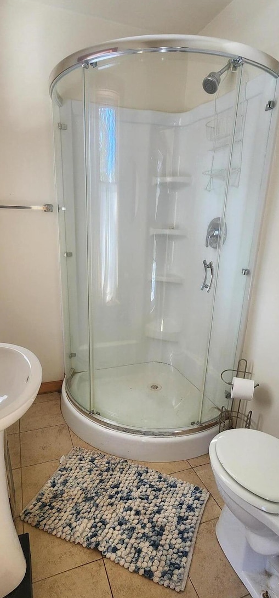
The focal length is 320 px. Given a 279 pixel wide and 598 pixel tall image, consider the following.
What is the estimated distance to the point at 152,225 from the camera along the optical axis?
7.52ft

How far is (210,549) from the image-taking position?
1.26 metres

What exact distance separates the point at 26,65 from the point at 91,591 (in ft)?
8.29

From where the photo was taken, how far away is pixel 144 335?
2.46 meters

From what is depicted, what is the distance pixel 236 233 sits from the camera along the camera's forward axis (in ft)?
5.85

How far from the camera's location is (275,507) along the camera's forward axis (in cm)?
99

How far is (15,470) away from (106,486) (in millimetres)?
503

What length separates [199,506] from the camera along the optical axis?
1.45m

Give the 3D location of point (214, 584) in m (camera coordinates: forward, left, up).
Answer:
(1.14, -0.28, -1.07)

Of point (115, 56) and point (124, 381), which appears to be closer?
point (115, 56)

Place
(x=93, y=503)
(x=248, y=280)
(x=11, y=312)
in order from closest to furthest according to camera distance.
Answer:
(x=93, y=503)
(x=248, y=280)
(x=11, y=312)

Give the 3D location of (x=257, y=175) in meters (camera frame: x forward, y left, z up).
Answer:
(1.67, -0.59, 0.61)

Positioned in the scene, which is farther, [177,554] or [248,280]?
[248,280]

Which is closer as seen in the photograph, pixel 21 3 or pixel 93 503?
pixel 93 503

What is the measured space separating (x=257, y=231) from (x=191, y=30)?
4.57 ft

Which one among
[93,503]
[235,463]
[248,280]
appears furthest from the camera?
[248,280]

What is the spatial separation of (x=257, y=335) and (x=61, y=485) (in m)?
1.27

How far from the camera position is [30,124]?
1936 millimetres

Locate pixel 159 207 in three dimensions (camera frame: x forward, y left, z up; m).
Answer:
(2.27, -0.14, 0.62)

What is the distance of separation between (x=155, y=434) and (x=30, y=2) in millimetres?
2414

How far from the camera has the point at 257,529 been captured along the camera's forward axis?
1.03 meters

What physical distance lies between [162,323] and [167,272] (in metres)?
0.39

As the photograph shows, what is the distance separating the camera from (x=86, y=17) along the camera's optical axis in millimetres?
1946
